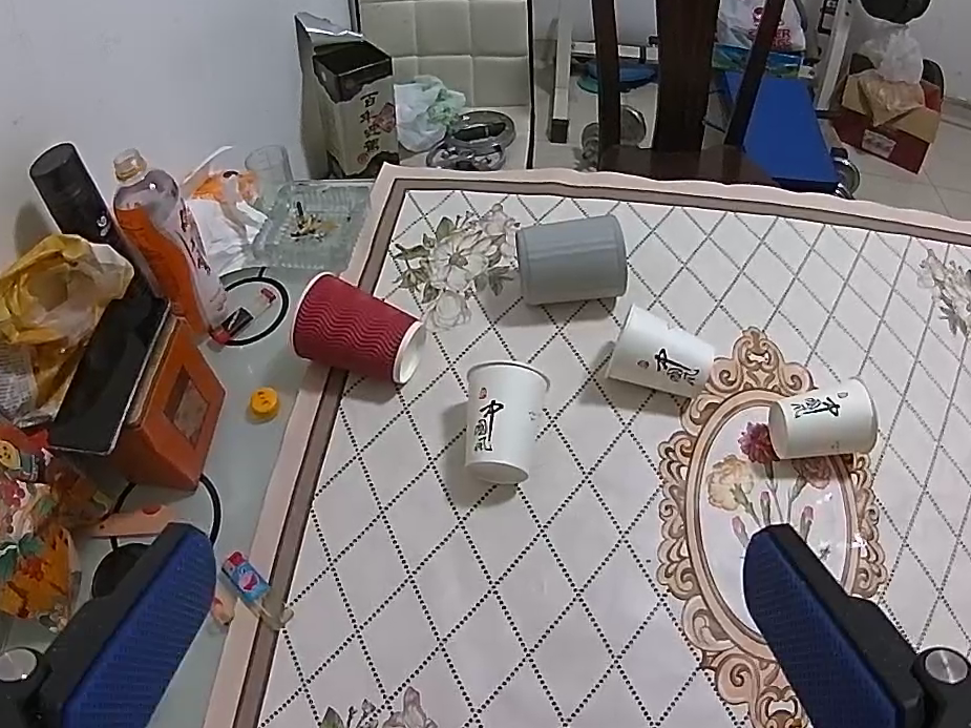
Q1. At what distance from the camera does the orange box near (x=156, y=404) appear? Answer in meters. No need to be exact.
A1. Depth: 0.50 m.

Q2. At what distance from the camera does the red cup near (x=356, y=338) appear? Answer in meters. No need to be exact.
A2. Depth: 0.58 m.

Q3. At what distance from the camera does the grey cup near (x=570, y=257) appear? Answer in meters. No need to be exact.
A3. Depth: 0.62 m.

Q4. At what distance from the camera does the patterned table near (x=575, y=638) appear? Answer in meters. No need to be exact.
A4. Depth: 0.46 m.

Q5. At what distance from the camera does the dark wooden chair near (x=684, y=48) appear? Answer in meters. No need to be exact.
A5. Depth: 1.21 m.

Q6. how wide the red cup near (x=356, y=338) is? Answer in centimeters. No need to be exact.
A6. About 8 cm, judging by the image.

